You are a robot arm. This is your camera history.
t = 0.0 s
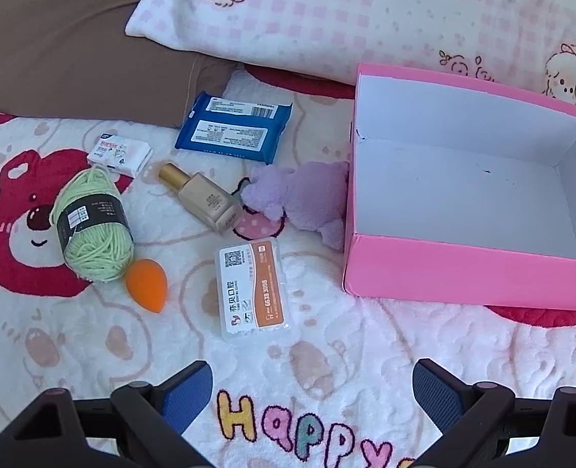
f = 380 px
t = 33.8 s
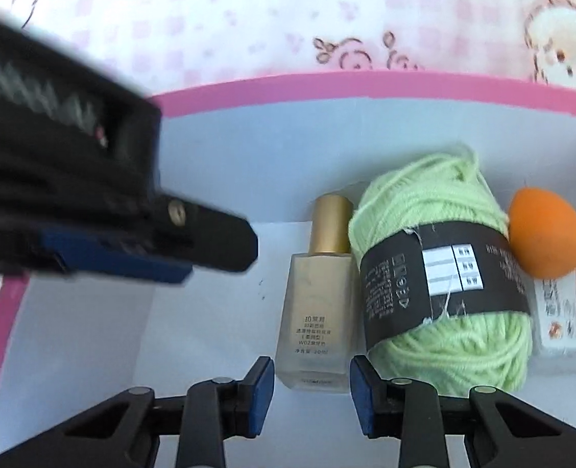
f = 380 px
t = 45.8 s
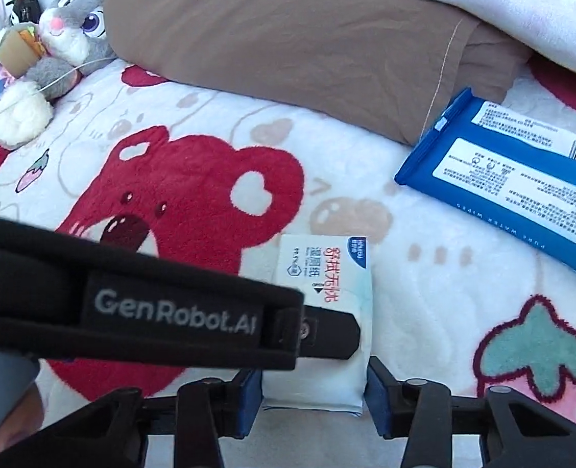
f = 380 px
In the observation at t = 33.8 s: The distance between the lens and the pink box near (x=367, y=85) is 161 mm.
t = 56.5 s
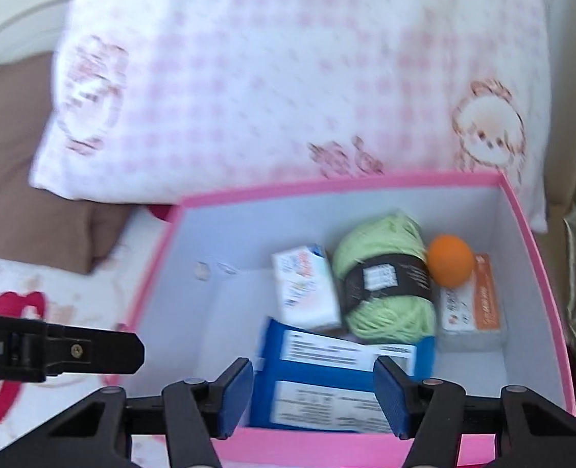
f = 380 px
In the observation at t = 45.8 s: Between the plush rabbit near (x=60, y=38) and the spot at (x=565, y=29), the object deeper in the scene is the plush rabbit near (x=60, y=38).
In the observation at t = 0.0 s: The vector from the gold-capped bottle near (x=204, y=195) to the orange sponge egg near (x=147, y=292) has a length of 111 mm.
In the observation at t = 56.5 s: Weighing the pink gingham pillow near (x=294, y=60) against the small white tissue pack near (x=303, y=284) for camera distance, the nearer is the small white tissue pack.
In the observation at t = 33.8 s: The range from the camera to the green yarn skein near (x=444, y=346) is 121 mm.
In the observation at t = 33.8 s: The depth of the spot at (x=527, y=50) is 212 mm.
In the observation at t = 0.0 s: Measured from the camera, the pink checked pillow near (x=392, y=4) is 392 mm away.
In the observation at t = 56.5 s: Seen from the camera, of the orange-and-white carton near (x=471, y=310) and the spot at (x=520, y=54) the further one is the spot at (x=520, y=54).
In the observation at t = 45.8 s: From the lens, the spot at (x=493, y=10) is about 172 mm away.
